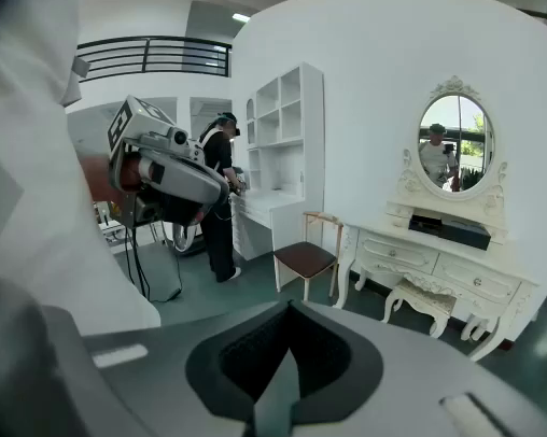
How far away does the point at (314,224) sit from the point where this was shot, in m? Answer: Close to 1.49 m.
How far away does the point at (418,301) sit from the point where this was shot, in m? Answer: Close to 0.67 m.
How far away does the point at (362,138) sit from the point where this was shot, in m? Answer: Close to 1.13 m.
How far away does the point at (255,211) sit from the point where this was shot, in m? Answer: Close to 1.50 m.
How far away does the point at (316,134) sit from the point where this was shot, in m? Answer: Close to 1.35 m.
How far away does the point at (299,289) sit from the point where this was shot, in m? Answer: Close to 1.54 m.
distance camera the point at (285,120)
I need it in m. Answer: 1.48 m, roughly.
